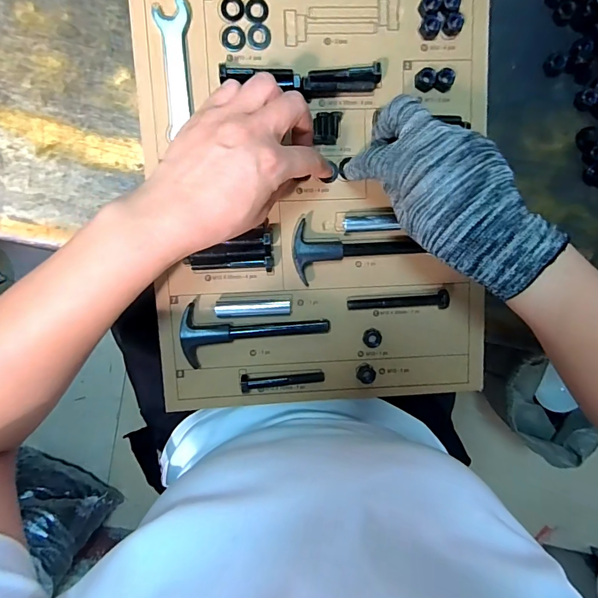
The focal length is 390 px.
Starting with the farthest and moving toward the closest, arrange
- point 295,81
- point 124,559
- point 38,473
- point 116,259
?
point 38,473 → point 295,81 → point 116,259 → point 124,559

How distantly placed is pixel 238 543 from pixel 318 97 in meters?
0.333

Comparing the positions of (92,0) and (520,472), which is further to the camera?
(520,472)

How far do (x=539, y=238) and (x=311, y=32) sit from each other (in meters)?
0.248

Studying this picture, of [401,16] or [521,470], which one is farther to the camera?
[521,470]

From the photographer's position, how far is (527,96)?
349 mm

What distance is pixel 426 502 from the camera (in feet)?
0.782

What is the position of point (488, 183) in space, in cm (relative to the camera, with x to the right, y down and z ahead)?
(12.3, -7.5, 25.3)

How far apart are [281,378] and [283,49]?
28.7 centimetres

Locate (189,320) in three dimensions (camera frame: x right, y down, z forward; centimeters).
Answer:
(-9.7, 1.9, 34.5)

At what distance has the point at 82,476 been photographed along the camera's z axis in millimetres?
1069

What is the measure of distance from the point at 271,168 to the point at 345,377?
0.665 feet

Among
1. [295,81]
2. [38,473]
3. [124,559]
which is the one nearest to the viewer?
[124,559]

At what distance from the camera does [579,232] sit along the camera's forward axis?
1.222ft

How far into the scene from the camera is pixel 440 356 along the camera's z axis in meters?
0.370

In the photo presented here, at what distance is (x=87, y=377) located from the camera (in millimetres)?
1086

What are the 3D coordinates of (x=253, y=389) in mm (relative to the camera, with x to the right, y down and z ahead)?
(-43, 84, 364)

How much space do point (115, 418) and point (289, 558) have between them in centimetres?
106.1

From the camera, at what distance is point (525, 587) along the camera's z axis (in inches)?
7.53

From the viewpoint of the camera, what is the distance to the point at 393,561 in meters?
0.213

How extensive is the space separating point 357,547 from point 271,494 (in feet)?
0.187

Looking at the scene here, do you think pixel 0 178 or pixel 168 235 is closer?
pixel 168 235

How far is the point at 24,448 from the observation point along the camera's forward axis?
3.606 ft
